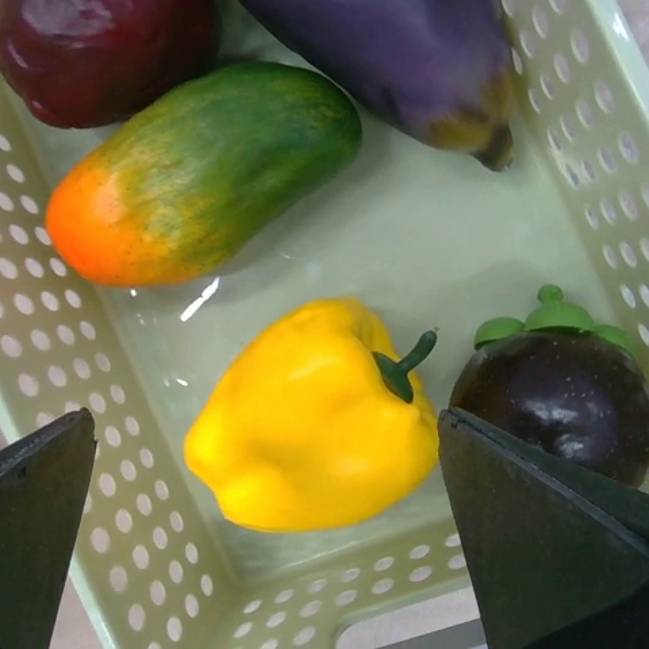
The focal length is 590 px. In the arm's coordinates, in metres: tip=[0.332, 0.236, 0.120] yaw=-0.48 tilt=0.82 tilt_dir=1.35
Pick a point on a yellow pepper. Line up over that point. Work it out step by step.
Yellow pepper: at (311, 436)
Where the gripper would land: (294, 415)
Error right in the image ≈ 0.005 m
Error up in the image ≈ -0.007 m
Image right, in the arm's axes = (cos(yaw), sin(yaw)) = (cos(-0.48), sin(-0.48)) = (0.887, -0.462)
Image up, in the arm's axes = (-sin(yaw), cos(yaw)) = (0.462, 0.887)
Move = error right * image right + error up * image up = 0.005 * (0.887, -0.462) + (-0.007) * (0.462, 0.887) = (0.001, -0.009) m
Goal = tip + move = (0.332, 0.236) + (0.001, -0.009) = (0.333, 0.227) m
Length of the move = sqrt(0.001^2 + (-0.009)^2) = 0.009 m
Lined up already (within 0.02 m)? 0.009 < 0.02, so yes
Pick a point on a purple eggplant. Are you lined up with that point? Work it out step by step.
Purple eggplant: at (415, 54)
Where the gripper would land: (294, 415)
Error right in the image ≈ 0.035 m
Error up in the image ≈ 0.111 m
Image right, in the arm's axes = (cos(yaw), sin(yaw)) = (cos(-0.48), sin(-0.48)) = (0.887, -0.462)
Image up, in the arm's axes = (-sin(yaw), cos(yaw)) = (0.462, 0.887)
Move = error right * image right + error up * image up = 0.035 * (0.887, -0.462) + 0.111 * (0.462, 0.887) = (0.082, 0.082) m
Goal = tip + move = (0.332, 0.236) + (0.082, 0.082) = (0.414, 0.318) m
Length of the move = sqrt(0.082^2 + 0.082^2) = 0.116 m
Lined up (within 0.02 m)? 0.116 >= 0.02, so no
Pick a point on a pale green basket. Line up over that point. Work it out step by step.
Pale green basket: at (440, 237)
Where the gripper would land: (294, 415)
Error right in the image ≈ 0.042 m
Error up in the image ≈ 0.062 m
Image right, in the arm's axes = (cos(yaw), sin(yaw)) = (cos(-0.48), sin(-0.48)) = (0.887, -0.462)
Image up, in the arm's axes = (-sin(yaw), cos(yaw)) = (0.462, 0.887)
Move = error right * image right + error up * image up = 0.042 * (0.887, -0.462) + 0.062 * (0.462, 0.887) = (0.066, 0.036) m
Goal = tip + move = (0.332, 0.236) + (0.066, 0.036) = (0.398, 0.272) m
Length of the move = sqrt(0.066^2 + 0.036^2) = 0.075 m
Lined up already (within 0.02 m)? 0.075 >= 0.02, so no
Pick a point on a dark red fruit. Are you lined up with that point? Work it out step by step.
Dark red fruit: at (92, 54)
Where the gripper would land: (294, 415)
Error right in the image ≈ -0.070 m
Error up in the image ≈ 0.117 m
Image right, in the arm's axes = (cos(yaw), sin(yaw)) = (cos(-0.48), sin(-0.48)) = (0.887, -0.462)
Image up, in the arm's axes = (-sin(yaw), cos(yaw)) = (0.462, 0.887)
Move = error right * image right + error up * image up = -0.070 * (0.887, -0.462) + 0.117 * (0.462, 0.887) = (-0.008, 0.136) m
Goal = tip + move = (0.332, 0.236) + (-0.008, 0.136) = (0.324, 0.372) m
Length of the move = sqrt((-0.008)^2 + 0.136^2) = 0.136 m
Lined up (within 0.02 m)? 0.136 >= 0.02, so no
